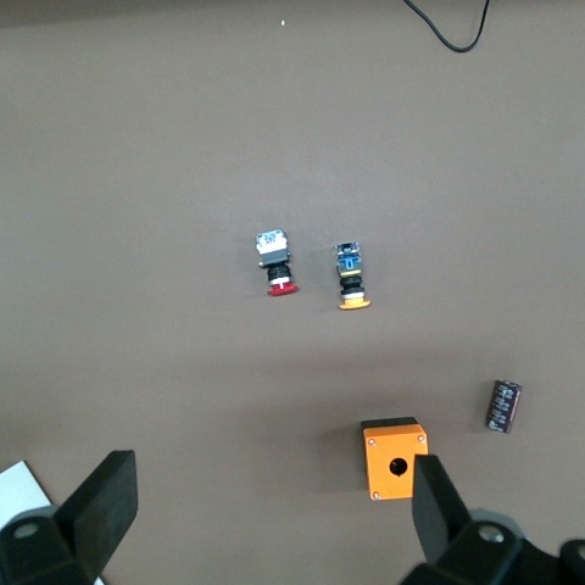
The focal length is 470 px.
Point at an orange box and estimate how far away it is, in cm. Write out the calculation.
Pixel: (393, 457)
Endpoints: (394, 425), (399, 499)
Span in pixels = √((399 − 394)² + (499 − 425)²) = 74 px
True span ≈ 8.6 cm
Distance = focal length × true span ÷ span in pixels = 470 × 8.6 ÷ 74 = 54.6 cm
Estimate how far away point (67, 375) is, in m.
0.622
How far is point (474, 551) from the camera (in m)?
0.099
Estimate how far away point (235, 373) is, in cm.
61.8
